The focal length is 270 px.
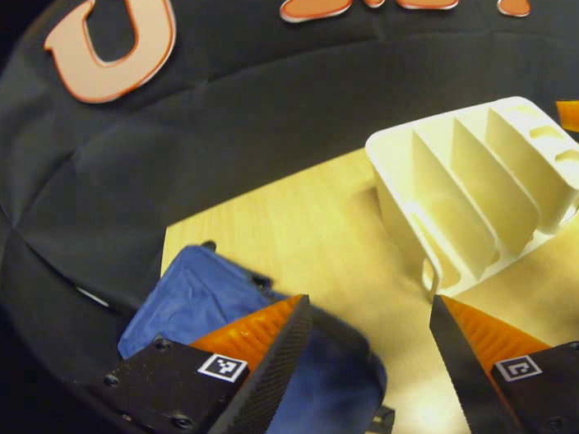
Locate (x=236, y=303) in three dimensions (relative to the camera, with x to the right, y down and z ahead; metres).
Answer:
(-0.088, 0.149, 0.383)

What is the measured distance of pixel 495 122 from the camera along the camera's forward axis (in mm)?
341

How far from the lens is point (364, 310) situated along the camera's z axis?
1.290ft

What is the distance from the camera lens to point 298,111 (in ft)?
1.695

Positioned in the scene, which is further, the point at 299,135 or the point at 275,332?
the point at 299,135

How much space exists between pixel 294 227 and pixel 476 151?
15.57 inches

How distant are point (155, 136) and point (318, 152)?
0.391 meters

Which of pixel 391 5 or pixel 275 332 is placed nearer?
pixel 275 332

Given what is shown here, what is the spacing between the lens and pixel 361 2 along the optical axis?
305 millimetres

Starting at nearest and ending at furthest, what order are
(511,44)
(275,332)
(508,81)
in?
(275,332)
(511,44)
(508,81)

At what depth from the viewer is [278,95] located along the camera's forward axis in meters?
0.476

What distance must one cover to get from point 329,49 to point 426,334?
58.0 centimetres

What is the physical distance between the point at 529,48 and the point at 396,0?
0.499m

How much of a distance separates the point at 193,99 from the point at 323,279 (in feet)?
1.483

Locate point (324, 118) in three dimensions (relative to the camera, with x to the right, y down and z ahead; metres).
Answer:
(0.068, -0.246, 0.542)

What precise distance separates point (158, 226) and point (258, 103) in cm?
49.1

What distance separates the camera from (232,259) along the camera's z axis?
564mm

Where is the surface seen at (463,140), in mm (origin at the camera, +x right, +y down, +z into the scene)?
(295, -150, 364)

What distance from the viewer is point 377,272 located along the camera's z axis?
429mm

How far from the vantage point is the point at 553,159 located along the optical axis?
0.814 feet

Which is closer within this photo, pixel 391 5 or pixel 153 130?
pixel 391 5

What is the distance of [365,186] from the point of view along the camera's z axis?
0.567 meters

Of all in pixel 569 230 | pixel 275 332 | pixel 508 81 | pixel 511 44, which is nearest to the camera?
pixel 275 332
